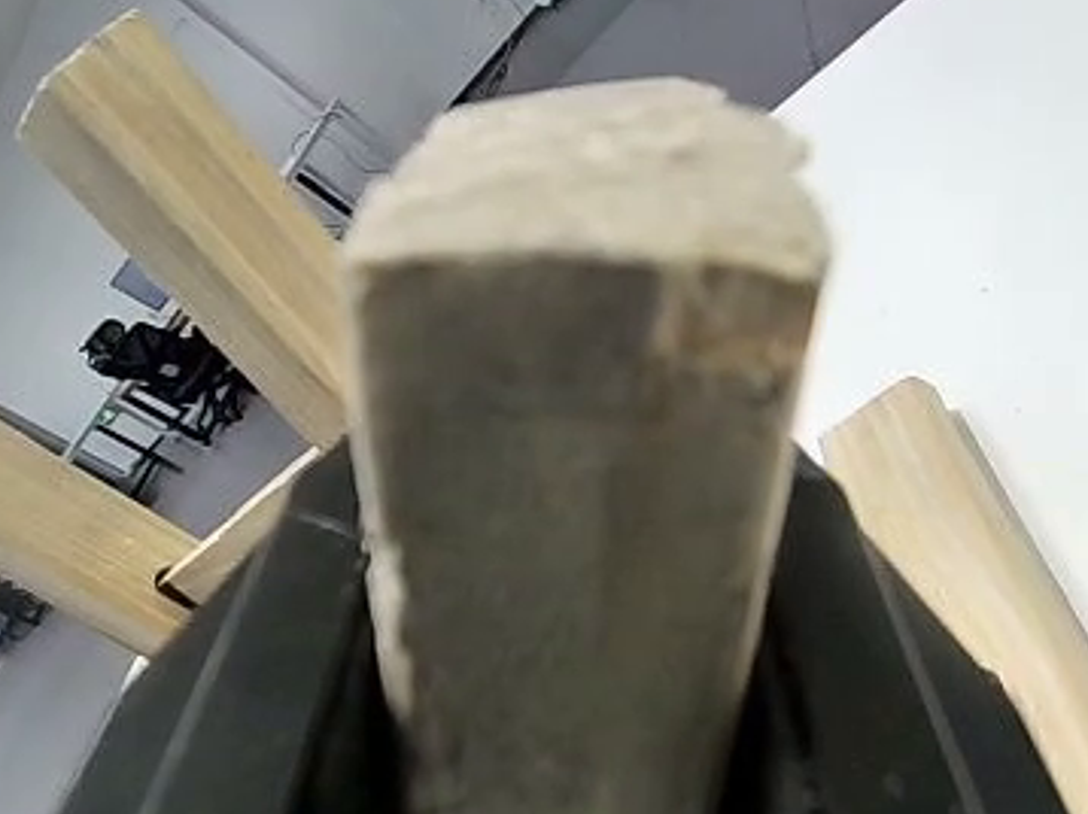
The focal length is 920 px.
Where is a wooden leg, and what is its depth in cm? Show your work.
Position in the image: (578, 709)
Edge pixels: (372, 563), (767, 563)
Span in the image = 767 - 372 = 395 px
Real span ≈ 2.5 cm
Depth = focal length * real span / span in the image = 920 * 2.5 / 395 = 5.8 cm
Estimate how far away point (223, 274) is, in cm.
20.6
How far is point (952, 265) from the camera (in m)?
0.294
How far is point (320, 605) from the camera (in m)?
0.061
